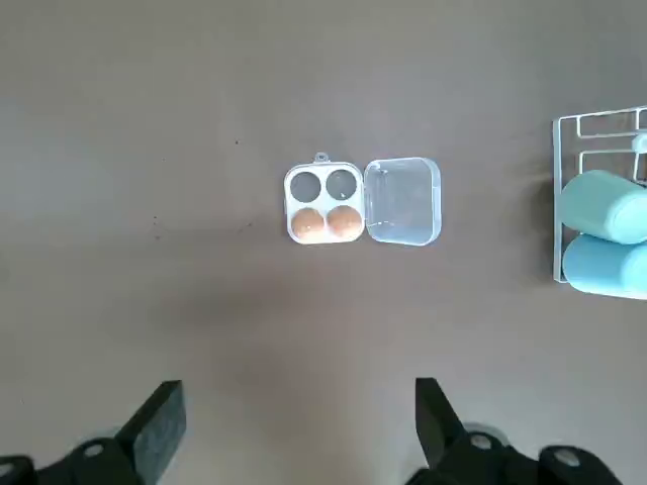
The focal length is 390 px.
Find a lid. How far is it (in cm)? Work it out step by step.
Location: (402, 211)
Endpoints: (401, 159), (404, 244)
Apparent span = sqrt((404 - 401)^2 + (244 - 159)^2) = 85 px
Physical span: about 10.2 cm
Depth = focal length * physical span / apparent span = 390 * 10.2 / 85 = 46.8 cm
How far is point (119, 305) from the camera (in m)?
0.560
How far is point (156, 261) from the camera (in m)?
0.552
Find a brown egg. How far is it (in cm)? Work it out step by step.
Location: (345, 219)
Endpoints: (332, 209), (358, 234)
Apparent span = sqrt((358 - 332)^2 + (234 - 209)^2) = 36 px
Physical span: about 4.8 cm
Depth = focal length * physical span / apparent span = 390 * 4.8 / 36 = 52.0 cm
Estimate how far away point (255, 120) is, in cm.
52.2
